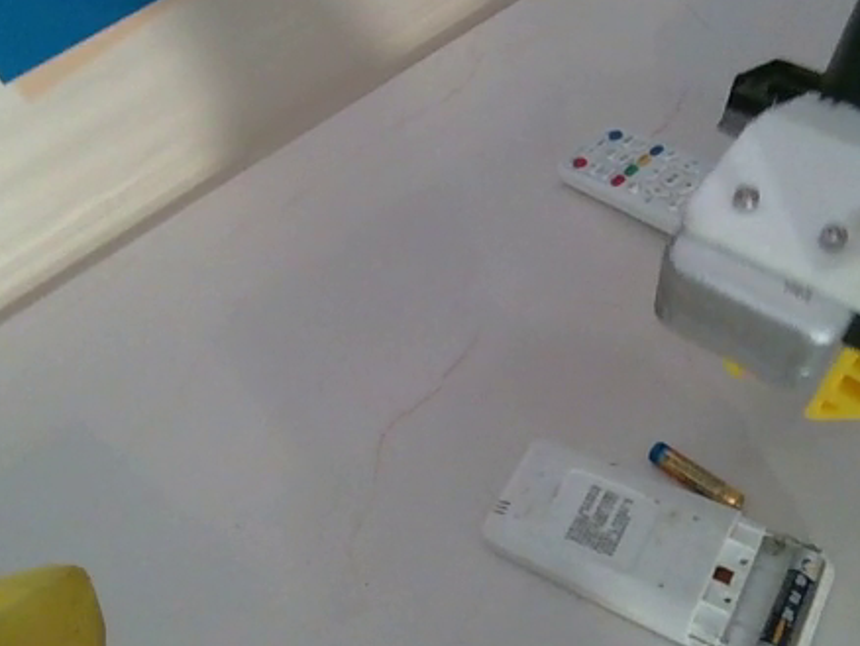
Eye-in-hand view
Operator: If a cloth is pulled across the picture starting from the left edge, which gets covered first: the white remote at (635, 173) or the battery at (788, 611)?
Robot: The white remote.
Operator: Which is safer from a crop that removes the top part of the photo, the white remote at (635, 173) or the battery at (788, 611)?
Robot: The battery.
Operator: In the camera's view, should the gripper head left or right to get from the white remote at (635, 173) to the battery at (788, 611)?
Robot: Right.
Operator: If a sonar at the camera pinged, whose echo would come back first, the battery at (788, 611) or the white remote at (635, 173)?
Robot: The battery.
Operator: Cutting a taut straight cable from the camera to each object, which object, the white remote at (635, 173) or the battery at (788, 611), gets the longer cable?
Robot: The white remote.
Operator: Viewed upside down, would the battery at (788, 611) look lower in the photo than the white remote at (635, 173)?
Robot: No.
